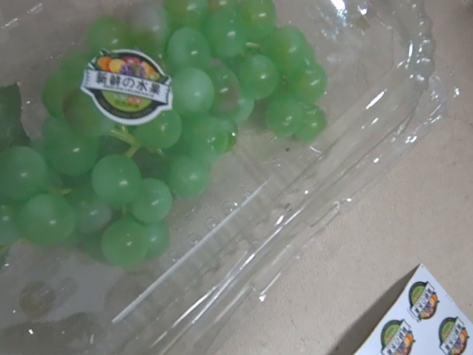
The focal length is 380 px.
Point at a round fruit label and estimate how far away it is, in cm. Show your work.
Location: (126, 82)
Edge pixels: (101, 54), (154, 116)
Apparent size = √((154 - 101)² + (116 - 54)²) = 82 px
True size ≈ 2.2 cm
Depth = focal length × true size / apparent size = 380 × 2.2 / 82 = 10.2 cm
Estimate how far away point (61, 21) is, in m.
0.196
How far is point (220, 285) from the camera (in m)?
0.190
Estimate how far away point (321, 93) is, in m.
0.185
